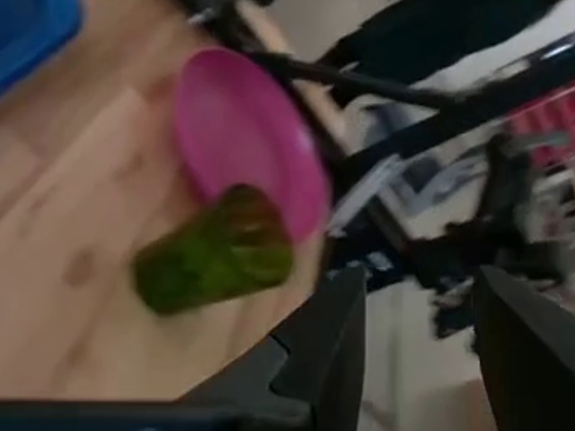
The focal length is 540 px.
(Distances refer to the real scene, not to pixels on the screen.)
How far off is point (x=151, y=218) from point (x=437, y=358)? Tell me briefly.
The distance from point (x=437, y=358) to point (x=151, y=218) is 114.6in.

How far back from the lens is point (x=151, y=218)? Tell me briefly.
Point (x=151, y=218) has a depth from the camera of 20.7in.

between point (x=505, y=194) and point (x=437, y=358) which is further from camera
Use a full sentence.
Measured from the camera, the farther of point (x=505, y=194) and point (x=437, y=358) is point (x=437, y=358).

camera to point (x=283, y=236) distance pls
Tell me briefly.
The estimated depth of point (x=283, y=236) from the camera is 18.7in.

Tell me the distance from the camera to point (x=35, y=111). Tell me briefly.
The depth of point (x=35, y=111) is 18.5in.

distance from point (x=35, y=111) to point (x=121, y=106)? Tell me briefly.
distance from point (x=35, y=111) to point (x=121, y=106) is roughly 3.6in

